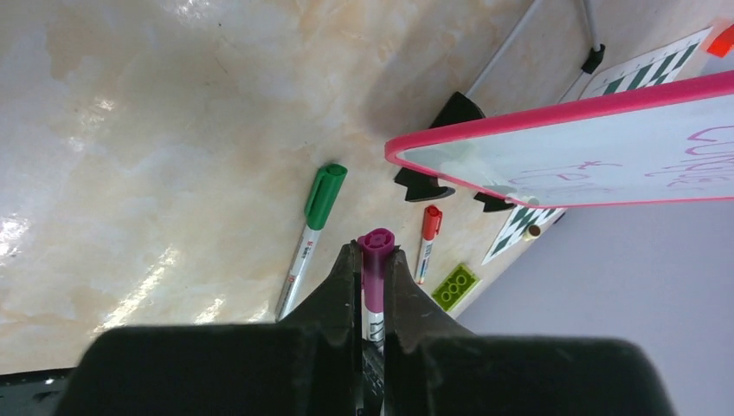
**Is the distance from the camera to the spot at pixel x=679, y=175 greater than the distance to the spot at pixel x=300, y=308? Return JSON.**
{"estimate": true}

**Relative to the camera, is the spot at pixel x=700, y=53 farther off than the spot at pixel x=68, y=83? Return JSON.**
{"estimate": true}

**How much farther from the viewer is the spot at pixel x=433, y=36 than the spot at pixel x=191, y=68 (millimetres)? Return JSON.**
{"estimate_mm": 62}

**What's the spatial distance between the spot at pixel x=68, y=83 and the spot at pixel x=713, y=89 (millimetres)? Return JSON.**
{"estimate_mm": 192}

**If I'm looking through this camera, how far away is the spot at pixel x=713, y=89 (millimetres)? Return JSON.**
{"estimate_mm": 113}

**Roughly how far is the spot at pixel x=433, y=36 from the spot at pixel x=700, y=53 in the actual scene (millimetres)? Return JSON.**
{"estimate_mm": 632}

